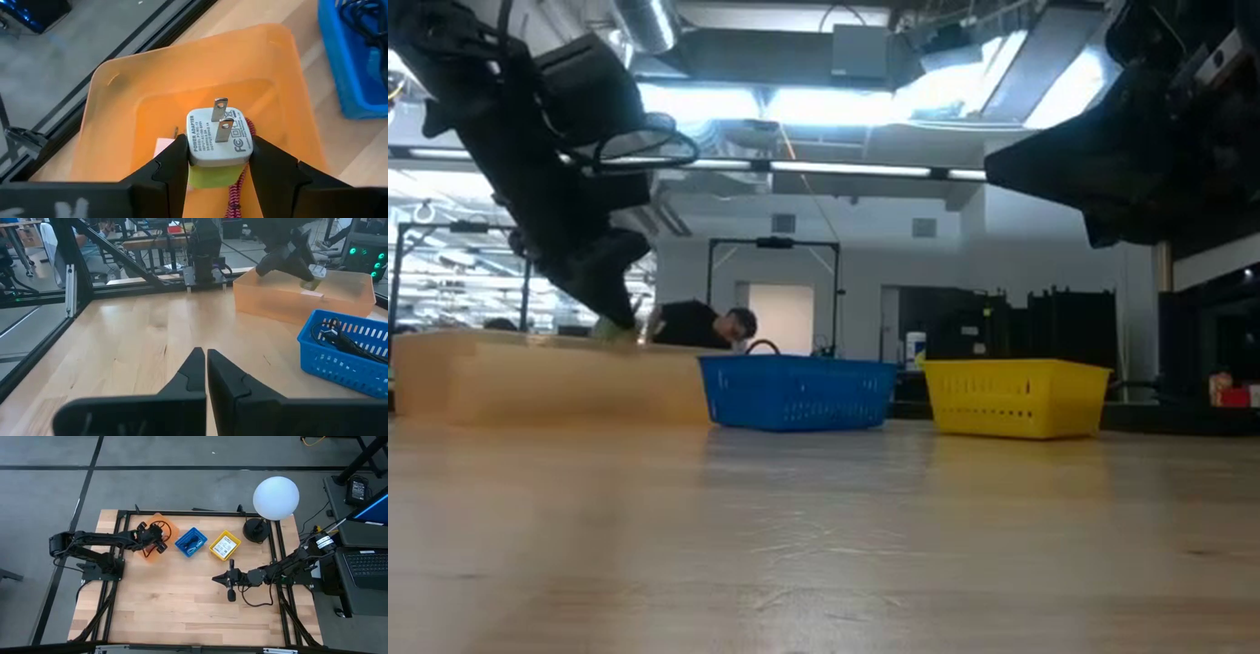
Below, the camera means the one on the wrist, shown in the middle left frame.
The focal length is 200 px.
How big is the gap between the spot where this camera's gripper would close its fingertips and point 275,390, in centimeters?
19.9

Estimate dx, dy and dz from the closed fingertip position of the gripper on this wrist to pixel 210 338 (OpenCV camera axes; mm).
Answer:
(22, 4, 272)

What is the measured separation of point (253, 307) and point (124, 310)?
322 millimetres

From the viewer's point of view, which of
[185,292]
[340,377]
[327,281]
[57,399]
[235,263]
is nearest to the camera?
[340,377]

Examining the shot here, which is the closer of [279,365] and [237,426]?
[237,426]

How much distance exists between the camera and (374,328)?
28.9 centimetres

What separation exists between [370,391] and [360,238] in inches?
141.13

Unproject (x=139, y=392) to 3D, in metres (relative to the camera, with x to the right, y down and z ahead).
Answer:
(-0.075, 0.092, 0.276)

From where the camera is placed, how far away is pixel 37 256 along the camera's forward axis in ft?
11.893

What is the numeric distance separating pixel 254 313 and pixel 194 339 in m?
0.163

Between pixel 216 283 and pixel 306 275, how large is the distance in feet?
0.878

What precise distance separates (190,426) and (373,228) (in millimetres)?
3990

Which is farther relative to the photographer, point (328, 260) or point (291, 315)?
point (328, 260)

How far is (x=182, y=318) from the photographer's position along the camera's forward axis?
457 millimetres

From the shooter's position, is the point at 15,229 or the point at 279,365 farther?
the point at 15,229

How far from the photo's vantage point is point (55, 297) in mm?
581

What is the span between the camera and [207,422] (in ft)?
0.765

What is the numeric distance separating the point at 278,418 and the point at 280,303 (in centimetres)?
40.9

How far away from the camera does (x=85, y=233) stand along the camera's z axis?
1.673ft

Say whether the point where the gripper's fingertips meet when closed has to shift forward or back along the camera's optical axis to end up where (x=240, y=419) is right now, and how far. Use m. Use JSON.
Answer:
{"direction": "back", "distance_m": 0.051}

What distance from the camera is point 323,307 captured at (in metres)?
0.367

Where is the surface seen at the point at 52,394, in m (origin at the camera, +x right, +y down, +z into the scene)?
(-0.203, 0.098, 0.283)

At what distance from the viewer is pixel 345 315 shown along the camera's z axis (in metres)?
0.305

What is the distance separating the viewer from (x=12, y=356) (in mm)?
1702

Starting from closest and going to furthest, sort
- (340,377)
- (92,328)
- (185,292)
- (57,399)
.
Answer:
1. (340,377)
2. (57,399)
3. (92,328)
4. (185,292)

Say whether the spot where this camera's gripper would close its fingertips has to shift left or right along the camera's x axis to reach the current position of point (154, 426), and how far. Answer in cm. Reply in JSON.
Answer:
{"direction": "left", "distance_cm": 1.8}

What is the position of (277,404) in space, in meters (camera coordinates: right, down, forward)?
(0.017, 0.015, 0.039)
